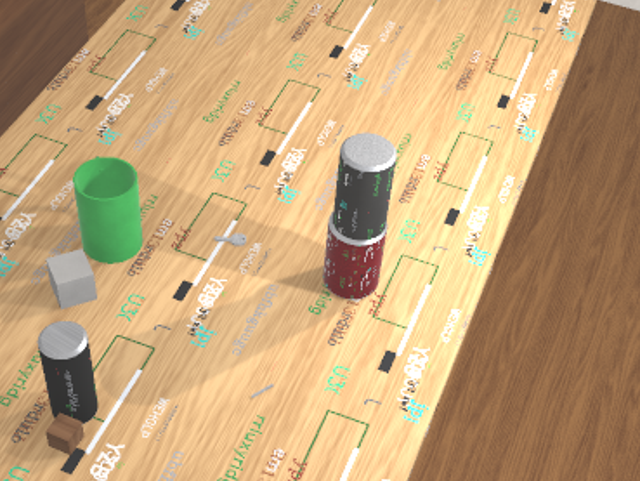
Find out if the cube @ (65, 433) is farther than 0.94 m from the camera
Reply YES or NO.
=> YES
How do the mug @ (108, 217) and the can @ (68, 370) compare, which is closer to the camera?
=> The can
point (236, 245) vs point (52, 344), which is further away
=> Point (236, 245)
